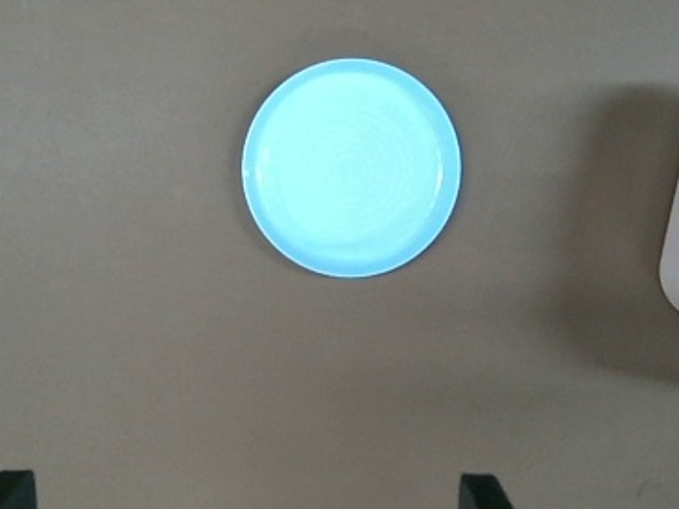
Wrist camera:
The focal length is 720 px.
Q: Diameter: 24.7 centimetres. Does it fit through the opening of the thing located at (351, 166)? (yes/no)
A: No
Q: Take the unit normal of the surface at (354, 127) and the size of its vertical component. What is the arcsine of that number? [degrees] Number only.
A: 89
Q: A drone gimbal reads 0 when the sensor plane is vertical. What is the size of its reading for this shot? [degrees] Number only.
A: 84
